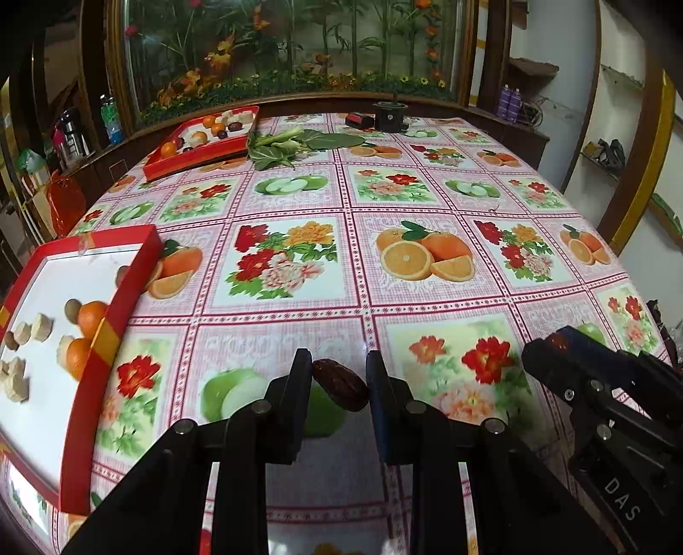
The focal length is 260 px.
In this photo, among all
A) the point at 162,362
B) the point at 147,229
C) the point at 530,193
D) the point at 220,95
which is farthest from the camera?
the point at 220,95

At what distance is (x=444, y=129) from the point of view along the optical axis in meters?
0.472

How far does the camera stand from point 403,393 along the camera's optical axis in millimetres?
88

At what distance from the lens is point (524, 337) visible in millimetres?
158

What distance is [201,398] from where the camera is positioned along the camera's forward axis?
130mm

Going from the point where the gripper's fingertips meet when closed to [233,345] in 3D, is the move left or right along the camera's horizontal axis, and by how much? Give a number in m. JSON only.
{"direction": "left", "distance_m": 0.066}

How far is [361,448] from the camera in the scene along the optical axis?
11.6 centimetres

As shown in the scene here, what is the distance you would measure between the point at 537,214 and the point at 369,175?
233 mm

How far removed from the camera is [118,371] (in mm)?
134

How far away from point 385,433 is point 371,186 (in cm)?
27.2

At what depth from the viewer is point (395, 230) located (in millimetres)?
233

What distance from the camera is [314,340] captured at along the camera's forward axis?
0.521ft

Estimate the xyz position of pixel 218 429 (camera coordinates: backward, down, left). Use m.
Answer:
(-0.071, 0.046, 0.039)

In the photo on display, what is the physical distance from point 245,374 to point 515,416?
6.56 inches

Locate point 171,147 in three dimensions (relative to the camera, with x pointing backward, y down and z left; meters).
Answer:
(-0.378, -0.272, 0.321)

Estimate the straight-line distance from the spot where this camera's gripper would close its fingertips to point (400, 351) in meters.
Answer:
0.045

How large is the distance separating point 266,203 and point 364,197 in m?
0.104

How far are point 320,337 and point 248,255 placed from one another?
9.9cm

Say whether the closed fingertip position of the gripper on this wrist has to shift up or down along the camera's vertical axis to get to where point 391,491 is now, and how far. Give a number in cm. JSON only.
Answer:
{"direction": "down", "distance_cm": 6.5}

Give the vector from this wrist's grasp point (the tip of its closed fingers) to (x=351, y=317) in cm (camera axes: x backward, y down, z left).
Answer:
(-4.0, -1.6, -0.8)

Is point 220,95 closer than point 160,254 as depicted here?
No

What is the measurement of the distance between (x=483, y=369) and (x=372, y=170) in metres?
0.274

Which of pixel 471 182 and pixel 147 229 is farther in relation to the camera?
pixel 471 182

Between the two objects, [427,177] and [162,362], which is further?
[427,177]

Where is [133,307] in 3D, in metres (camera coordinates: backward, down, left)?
(-0.169, 0.015, 0.169)

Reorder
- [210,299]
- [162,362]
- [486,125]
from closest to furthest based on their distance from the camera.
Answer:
[162,362] → [210,299] → [486,125]

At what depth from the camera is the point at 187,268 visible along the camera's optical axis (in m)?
0.201
